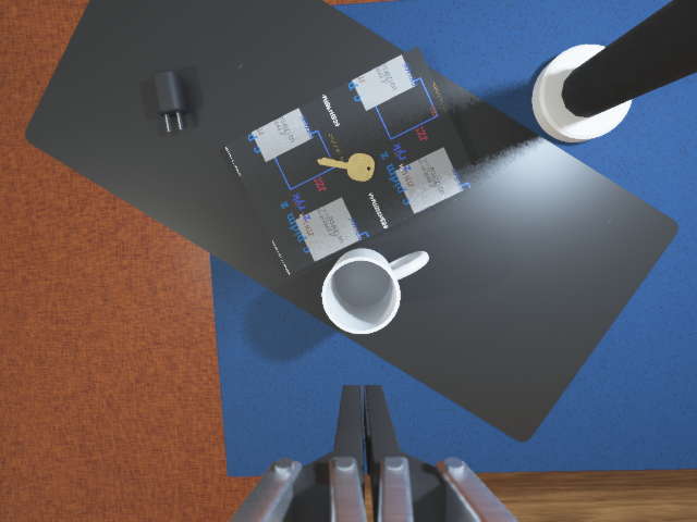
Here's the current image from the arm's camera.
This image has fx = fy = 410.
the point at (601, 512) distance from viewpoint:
611 millimetres.
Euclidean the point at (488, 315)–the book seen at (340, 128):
255 millimetres.
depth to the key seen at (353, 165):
422 millimetres.
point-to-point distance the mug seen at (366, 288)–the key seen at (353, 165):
131 millimetres.
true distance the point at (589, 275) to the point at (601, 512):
420 millimetres.
